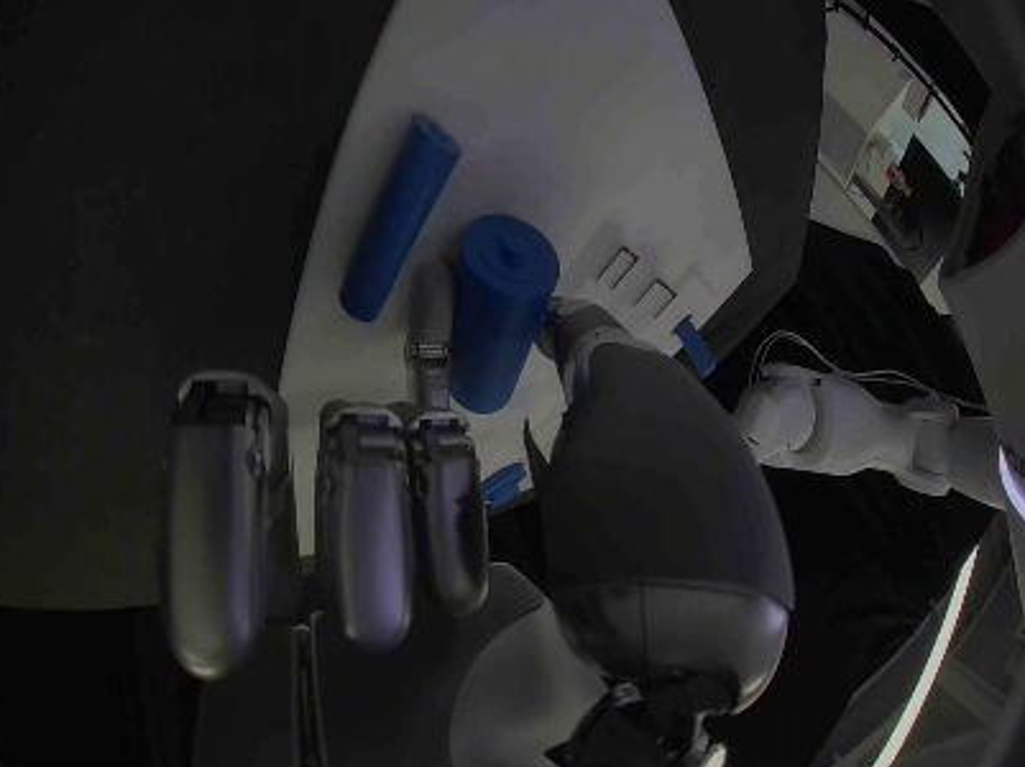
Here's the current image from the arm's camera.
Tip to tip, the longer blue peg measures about 4.8 cm.
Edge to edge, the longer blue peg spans 1.2 cm.
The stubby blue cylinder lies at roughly 10.4 cm from the camera.
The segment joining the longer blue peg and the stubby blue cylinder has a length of 3.8 cm.
